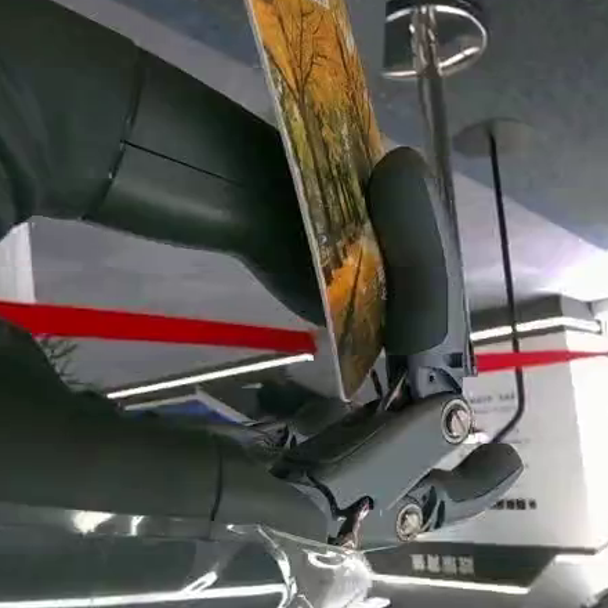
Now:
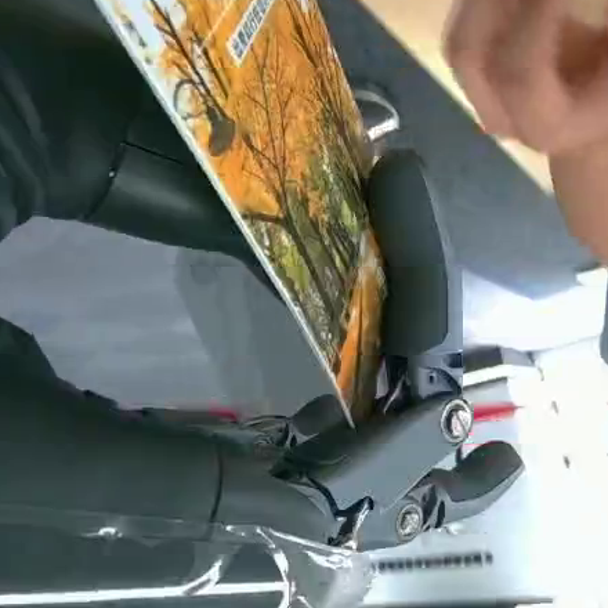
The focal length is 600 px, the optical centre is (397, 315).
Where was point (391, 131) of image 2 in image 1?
[477, 54]
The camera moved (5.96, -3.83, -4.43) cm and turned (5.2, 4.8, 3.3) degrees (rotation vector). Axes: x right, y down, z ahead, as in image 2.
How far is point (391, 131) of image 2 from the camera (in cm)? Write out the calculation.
Same point in image 1: (477, 54)
Lens distortion: small
Without the rotation = (477, 54) rotated by (-5.2, -4.8, -3.3) degrees = (411, 115)
Parallax in x = 411 - 391 = 20 px
Pixels from centre = 411 - 397 = 14 px
Depth = (focal length * move right - pixels from centre * move ahead) / parallax = (600 * 5.96 - 14 * (-4.43)) / 20 = (3576 - (-62.02)) / 20 = 3638.02 / 20 = 181.9 cm
